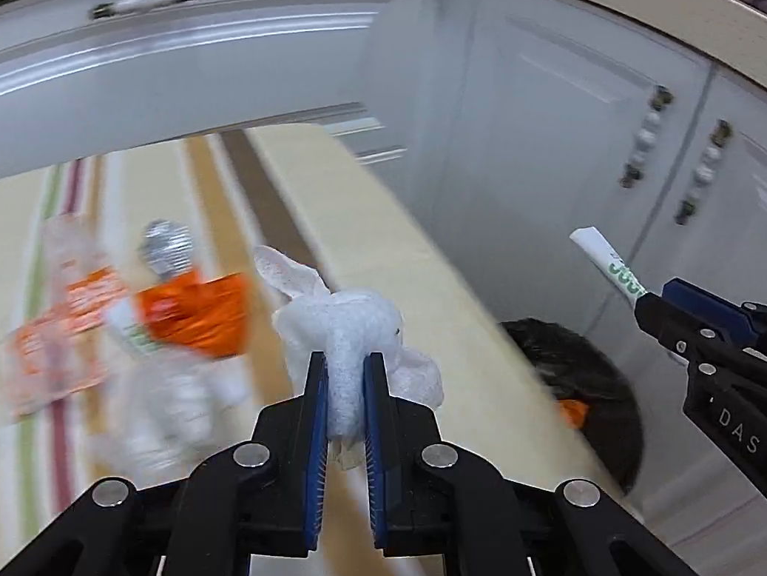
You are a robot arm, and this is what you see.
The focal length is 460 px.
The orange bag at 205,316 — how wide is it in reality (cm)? about 3.7 cm
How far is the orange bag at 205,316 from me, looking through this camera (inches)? about 8.2 in
